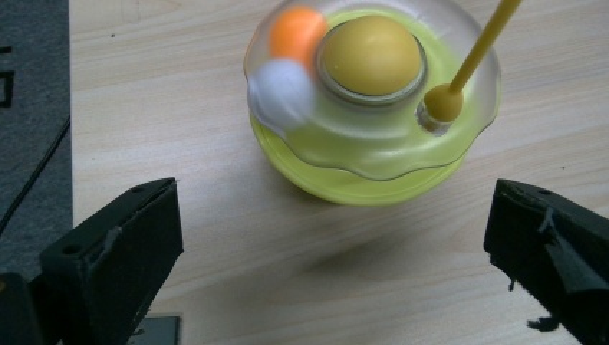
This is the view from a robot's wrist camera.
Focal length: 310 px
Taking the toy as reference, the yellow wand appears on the right side in the photo.
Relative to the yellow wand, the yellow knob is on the left in the image.
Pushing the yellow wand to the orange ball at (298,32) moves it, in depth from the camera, farther
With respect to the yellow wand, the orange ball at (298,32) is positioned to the left in the frame.
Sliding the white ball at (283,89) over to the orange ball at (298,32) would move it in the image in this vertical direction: up.
